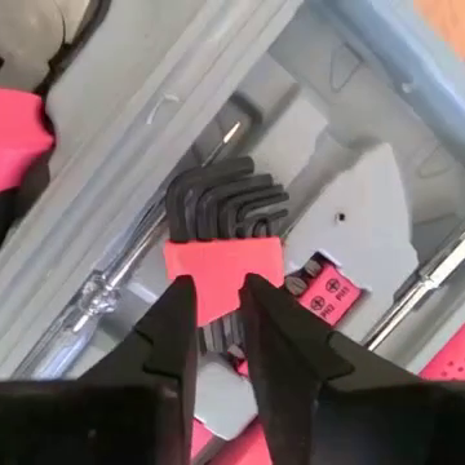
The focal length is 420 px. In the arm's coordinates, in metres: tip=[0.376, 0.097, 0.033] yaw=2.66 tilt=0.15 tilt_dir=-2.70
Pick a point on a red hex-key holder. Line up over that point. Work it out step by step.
Red hex-key holder: at (212, 271)
Where the gripper would land: (215, 282)
Offset right in the image: about -0.001 m
Offset up in the image: about 0.003 m
Image right, in the arm's axes = (cos(yaw), sin(yaw)) = (cos(2.66), sin(2.66)) = (-0.886, 0.463)
Image up, in the arm's axes = (-sin(yaw), cos(yaw)) = (-0.463, -0.886)
Move = offset right * image right + offset up * image up = -0.001 * (-0.886, 0.463) + 0.003 * (-0.463, -0.886) = (-0.001, -0.003) m
New position = tip + move = (0.376, 0.097) + (-0.001, -0.003) = (0.375, 0.094) m
Distance to move = sqrt((-0.001)^2 + (-0.003)^2) = 0.003 m
Lined up before the move (within 0.02 m)? 0.003 < 0.02, so yes
